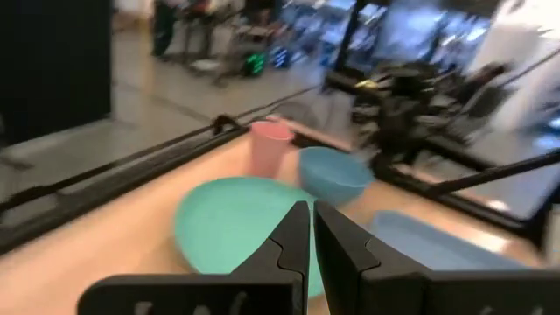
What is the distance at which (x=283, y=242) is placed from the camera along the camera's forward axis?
72mm

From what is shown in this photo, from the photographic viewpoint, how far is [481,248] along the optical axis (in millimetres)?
523

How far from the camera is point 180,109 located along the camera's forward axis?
2919mm

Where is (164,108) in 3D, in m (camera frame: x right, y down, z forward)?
(-1.184, -0.531, 2.846)

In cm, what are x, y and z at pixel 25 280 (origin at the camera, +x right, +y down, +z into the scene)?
(-27.9, 13.0, 30.5)

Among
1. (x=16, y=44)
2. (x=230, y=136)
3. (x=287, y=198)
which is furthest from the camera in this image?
(x=16, y=44)

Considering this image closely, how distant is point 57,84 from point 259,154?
202.5cm

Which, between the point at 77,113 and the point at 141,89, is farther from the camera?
the point at 141,89

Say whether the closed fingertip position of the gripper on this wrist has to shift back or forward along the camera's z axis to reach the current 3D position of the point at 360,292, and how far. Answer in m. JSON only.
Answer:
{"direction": "back", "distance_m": 0.049}

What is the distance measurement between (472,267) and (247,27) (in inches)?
168.79

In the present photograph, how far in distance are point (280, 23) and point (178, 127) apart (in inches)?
112.31

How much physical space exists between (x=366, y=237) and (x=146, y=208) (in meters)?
0.431

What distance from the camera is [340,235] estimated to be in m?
0.076

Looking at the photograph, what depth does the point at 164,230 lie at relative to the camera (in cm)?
40.7

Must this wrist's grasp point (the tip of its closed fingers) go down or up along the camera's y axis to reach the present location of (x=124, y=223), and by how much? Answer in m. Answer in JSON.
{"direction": "down", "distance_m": 0.070}

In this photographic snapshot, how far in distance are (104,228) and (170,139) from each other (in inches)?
81.06

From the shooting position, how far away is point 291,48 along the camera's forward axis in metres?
4.602

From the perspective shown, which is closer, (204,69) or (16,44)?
(16,44)

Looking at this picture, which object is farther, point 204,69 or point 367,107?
point 204,69

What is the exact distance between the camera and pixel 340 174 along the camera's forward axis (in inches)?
23.49

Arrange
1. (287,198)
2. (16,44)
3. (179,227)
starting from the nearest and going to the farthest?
(179,227)
(287,198)
(16,44)

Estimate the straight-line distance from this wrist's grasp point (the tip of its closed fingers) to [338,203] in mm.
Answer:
428

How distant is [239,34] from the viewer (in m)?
4.107

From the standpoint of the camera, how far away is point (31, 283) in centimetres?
30.3

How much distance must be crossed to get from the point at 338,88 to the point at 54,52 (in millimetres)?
1819

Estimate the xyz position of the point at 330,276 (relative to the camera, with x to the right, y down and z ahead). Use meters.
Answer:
(0.014, 0.034, 0.083)

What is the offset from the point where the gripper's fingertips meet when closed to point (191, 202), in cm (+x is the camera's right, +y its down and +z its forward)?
(-14.6, 4.3, 31.4)
